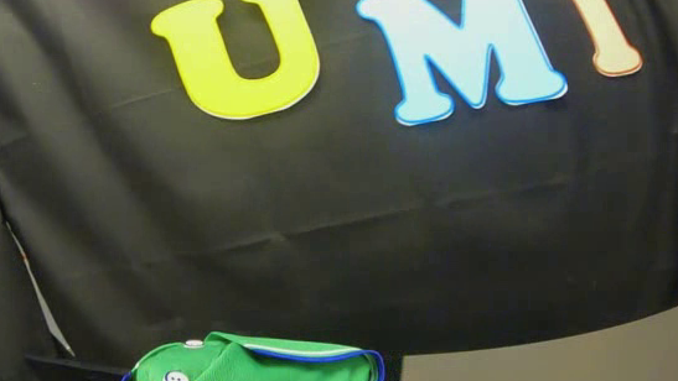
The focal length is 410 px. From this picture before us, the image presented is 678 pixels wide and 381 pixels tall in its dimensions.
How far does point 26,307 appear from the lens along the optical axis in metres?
0.669

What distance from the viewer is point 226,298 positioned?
2.774 feet

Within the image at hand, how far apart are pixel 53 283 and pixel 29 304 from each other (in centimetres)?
8.6

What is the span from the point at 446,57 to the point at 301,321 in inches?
27.62

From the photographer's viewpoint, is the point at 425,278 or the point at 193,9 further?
the point at 425,278

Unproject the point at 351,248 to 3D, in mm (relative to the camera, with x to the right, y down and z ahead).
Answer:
(29, 134, 840)

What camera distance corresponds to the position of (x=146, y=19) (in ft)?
2.382

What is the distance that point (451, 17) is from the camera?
2.341 feet

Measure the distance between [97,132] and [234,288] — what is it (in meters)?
0.498

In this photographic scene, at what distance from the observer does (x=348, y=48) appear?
0.760m

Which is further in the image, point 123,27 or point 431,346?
point 431,346

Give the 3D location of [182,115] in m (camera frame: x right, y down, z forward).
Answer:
(-0.309, -0.181, 0.775)

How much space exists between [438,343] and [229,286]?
51.5cm

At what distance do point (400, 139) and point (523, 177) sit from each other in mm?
275

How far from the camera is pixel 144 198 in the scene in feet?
2.575

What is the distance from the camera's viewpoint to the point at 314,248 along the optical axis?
0.839 m

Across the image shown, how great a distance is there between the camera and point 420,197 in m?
0.816

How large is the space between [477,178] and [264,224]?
454mm

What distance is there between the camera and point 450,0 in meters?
0.702

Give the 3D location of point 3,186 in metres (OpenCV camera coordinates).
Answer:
(-0.721, -0.025, 0.666)

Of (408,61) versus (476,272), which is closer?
(408,61)
